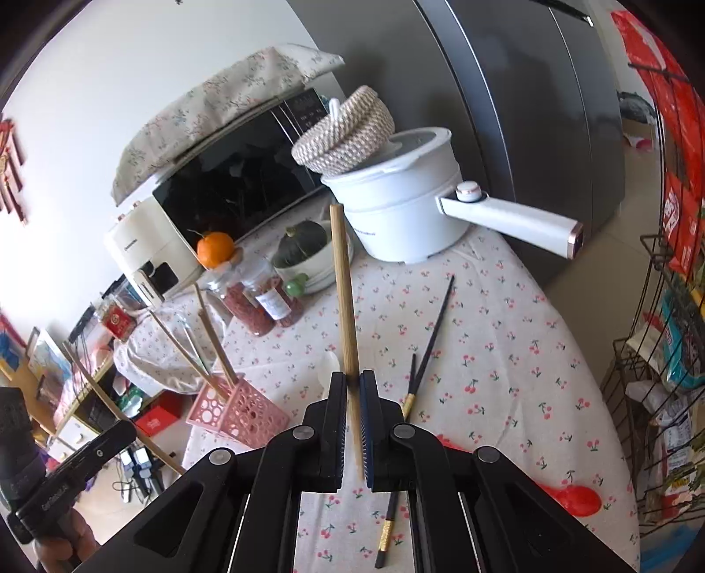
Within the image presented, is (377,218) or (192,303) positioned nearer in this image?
(377,218)

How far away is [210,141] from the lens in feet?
1.481

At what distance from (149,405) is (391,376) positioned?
3.582ft

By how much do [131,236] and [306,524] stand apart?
0.746 m

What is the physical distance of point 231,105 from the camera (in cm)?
41.2

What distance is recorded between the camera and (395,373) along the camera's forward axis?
12.62 inches

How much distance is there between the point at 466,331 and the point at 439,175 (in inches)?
8.78

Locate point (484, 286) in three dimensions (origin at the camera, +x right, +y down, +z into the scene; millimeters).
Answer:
(181, -33, 349)

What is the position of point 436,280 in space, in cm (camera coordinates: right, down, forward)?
(12.5, -4.6, 39.9)

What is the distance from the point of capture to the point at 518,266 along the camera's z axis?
34.1cm

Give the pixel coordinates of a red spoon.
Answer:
(573, 498)

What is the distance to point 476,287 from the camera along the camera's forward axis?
353 mm

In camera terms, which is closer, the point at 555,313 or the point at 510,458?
the point at 510,458

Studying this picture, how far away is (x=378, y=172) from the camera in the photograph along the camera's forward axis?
327 mm

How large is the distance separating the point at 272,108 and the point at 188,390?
817mm

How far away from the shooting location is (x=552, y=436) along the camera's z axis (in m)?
0.180

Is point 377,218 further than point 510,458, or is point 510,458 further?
point 377,218

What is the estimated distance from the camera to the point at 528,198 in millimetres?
428
